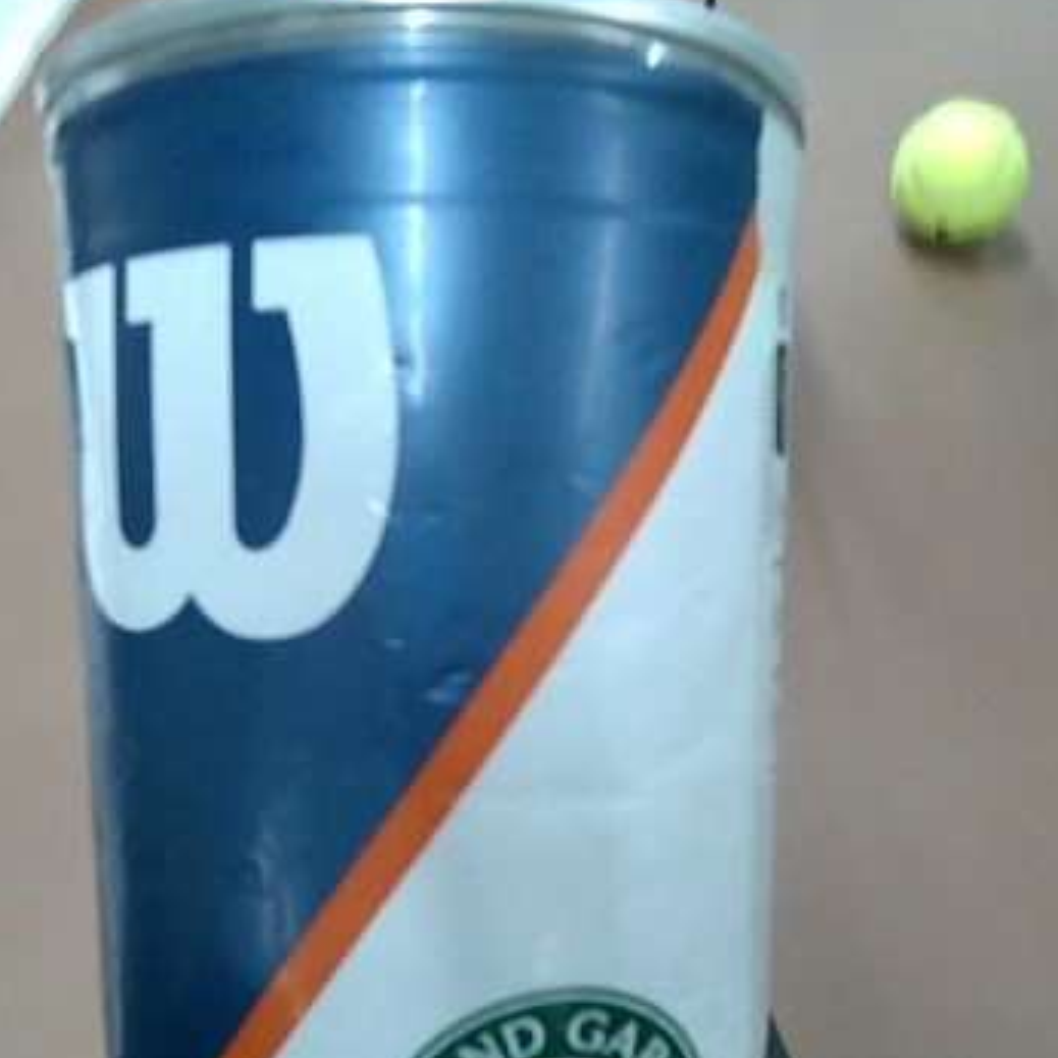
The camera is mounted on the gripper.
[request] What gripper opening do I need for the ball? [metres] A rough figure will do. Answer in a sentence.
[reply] To grasp the ball, the gripper must open about 0.07 m.
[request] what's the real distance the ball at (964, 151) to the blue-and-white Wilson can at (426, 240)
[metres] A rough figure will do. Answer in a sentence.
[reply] The segment joining the ball at (964, 151) and the blue-and-white Wilson can at (426, 240) has a length of 0.62 m.
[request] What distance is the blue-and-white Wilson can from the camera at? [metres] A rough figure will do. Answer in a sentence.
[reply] By my estimate, the blue-and-white Wilson can is 0.08 m from the camera.
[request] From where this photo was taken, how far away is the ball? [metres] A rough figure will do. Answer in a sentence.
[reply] The ball sits 0.61 m from the camera.
